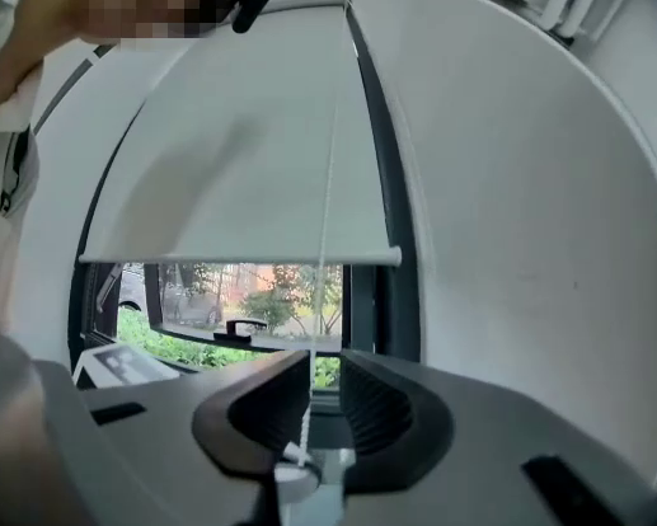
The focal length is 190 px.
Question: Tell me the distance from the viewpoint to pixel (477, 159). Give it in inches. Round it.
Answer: It's about 4 in away.

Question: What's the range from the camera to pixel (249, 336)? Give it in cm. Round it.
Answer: The camera is 49 cm from pixel (249, 336).

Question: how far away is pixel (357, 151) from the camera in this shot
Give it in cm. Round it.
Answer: I'd estimate 28 cm.

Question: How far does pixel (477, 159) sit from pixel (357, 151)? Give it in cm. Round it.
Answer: roughly 22 cm

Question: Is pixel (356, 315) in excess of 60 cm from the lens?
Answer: Nope

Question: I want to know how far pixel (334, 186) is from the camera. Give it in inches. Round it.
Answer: It's roughly 11 in from the lens.

